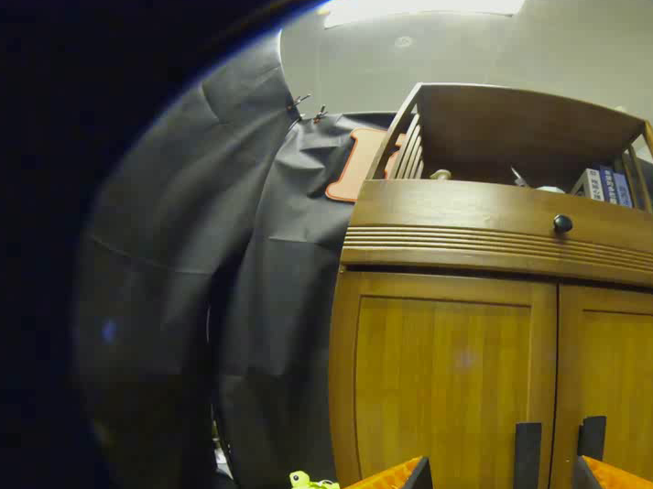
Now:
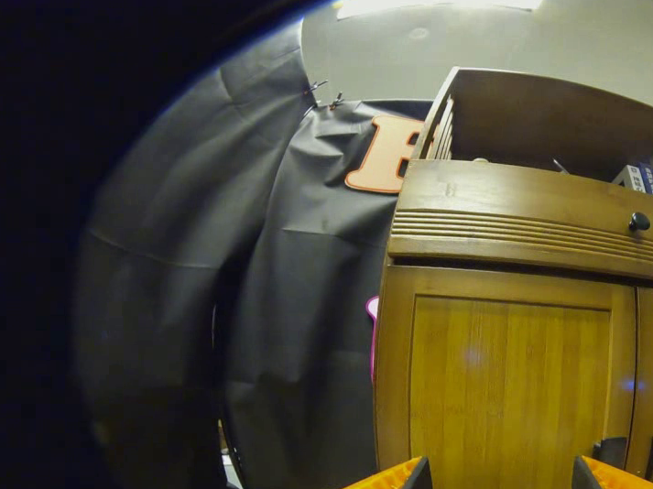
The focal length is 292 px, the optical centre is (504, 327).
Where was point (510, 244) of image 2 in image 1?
[442, 251]
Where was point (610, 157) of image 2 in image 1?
[570, 161]
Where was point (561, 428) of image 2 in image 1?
[485, 412]
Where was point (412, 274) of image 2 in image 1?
[359, 278]
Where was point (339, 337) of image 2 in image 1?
[318, 335]
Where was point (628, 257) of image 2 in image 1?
[552, 258]
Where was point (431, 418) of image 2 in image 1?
[372, 398]
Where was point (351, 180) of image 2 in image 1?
[331, 192]
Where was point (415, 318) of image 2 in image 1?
[360, 315]
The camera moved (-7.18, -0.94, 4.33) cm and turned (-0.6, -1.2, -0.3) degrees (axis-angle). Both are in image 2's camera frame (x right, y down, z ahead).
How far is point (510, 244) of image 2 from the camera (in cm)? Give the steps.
Same point in image 1: (442, 251)
Lens distortion: too large to triangulate
Estimated depth ~ 27.1 cm
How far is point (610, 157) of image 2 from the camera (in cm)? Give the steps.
Same point in image 1: (570, 161)
Lens distortion: too large to triangulate
Estimated depth ~ 64.7 cm
